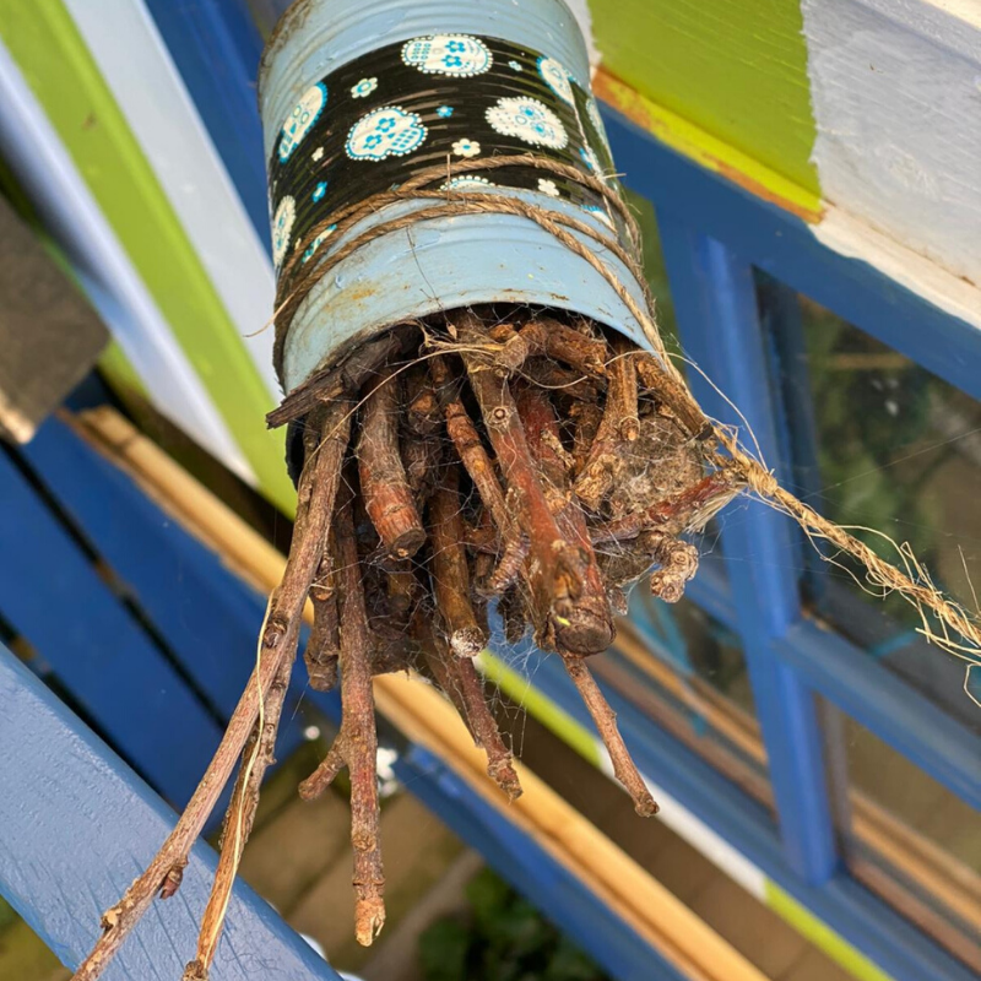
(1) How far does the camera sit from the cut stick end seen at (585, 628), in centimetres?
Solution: ~29.0 centimetres
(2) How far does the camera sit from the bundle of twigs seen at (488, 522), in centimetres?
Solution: ~33.4 centimetres
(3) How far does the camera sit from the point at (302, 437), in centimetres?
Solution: ~34.2 centimetres
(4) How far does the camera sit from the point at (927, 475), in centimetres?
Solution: ~42.9 centimetres
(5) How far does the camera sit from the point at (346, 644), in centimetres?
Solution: ~32.3 centimetres
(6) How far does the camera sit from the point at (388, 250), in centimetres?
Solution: ~32.2 centimetres
